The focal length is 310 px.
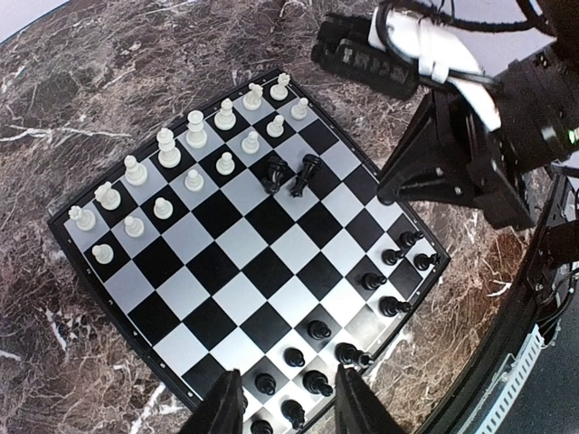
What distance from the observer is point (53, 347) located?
206 mm

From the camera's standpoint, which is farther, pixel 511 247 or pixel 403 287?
pixel 511 247

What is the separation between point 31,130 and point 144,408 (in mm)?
297

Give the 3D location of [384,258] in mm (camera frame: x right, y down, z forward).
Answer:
(96, 37, 276)

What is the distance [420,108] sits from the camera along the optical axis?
17.2 cm

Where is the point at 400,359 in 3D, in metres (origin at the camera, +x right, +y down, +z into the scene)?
(0.119, 0.141, 0.273)

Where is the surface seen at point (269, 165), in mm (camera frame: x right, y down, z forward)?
(-11, -46, 266)

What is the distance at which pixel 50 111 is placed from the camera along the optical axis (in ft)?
0.84

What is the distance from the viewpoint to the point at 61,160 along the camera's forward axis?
24.9 cm

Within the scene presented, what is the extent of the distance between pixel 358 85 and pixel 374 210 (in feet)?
0.55

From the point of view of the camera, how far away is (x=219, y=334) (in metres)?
0.23

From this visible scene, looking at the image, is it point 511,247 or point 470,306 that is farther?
point 511,247

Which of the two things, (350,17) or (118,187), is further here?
(118,187)

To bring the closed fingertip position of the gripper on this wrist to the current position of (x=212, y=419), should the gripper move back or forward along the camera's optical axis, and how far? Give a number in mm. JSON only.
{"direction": "back", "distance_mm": 29}

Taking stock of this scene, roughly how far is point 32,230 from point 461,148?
340 millimetres

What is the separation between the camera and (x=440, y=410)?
0.874ft

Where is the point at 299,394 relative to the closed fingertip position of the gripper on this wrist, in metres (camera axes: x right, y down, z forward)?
(0.013, 0.092, 0.137)

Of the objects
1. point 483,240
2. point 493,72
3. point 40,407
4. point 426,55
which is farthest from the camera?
point 493,72

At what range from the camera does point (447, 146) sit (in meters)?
0.14

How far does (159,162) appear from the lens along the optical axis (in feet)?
0.83

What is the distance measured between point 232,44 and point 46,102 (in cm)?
22.7

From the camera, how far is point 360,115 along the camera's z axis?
33.9 cm

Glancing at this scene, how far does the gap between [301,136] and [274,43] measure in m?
0.15

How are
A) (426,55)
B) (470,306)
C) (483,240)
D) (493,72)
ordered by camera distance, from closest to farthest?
1. (426,55)
2. (470,306)
3. (483,240)
4. (493,72)

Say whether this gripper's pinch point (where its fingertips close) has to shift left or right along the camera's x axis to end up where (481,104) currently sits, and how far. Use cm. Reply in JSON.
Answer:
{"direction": "right", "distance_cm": 8.9}

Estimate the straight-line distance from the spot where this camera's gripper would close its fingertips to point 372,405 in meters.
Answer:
0.03

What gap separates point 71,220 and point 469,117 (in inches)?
11.58
